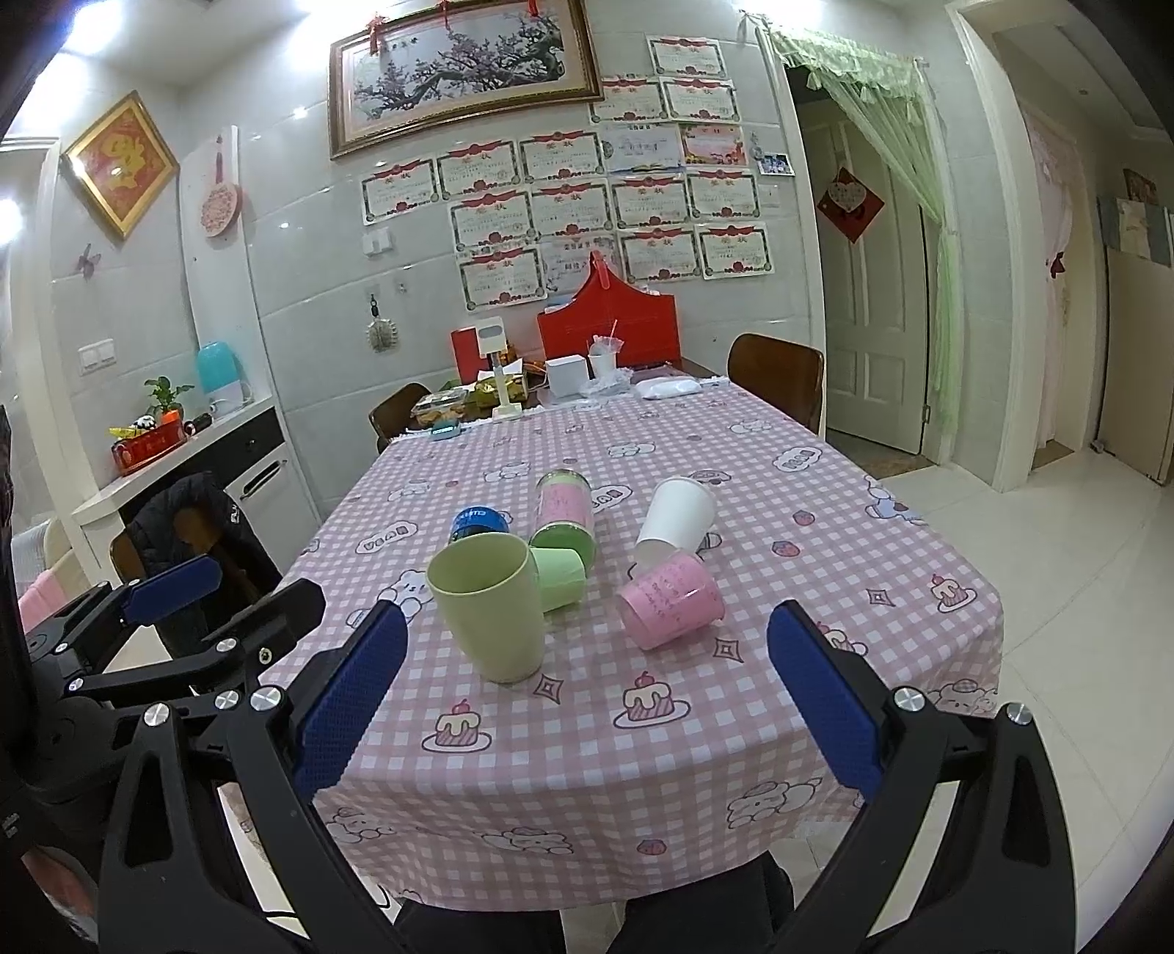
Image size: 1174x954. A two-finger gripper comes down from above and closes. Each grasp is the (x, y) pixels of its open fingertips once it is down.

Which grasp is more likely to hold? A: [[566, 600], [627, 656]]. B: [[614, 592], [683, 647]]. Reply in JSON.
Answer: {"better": "B", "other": "misses"}

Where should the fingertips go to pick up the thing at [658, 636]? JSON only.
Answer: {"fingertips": [[611, 598], [674, 643]]}

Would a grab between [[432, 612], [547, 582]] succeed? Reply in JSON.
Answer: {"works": true}

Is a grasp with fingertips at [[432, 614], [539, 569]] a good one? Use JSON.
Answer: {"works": true}

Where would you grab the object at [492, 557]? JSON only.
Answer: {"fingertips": [[432, 611], [543, 574]]}

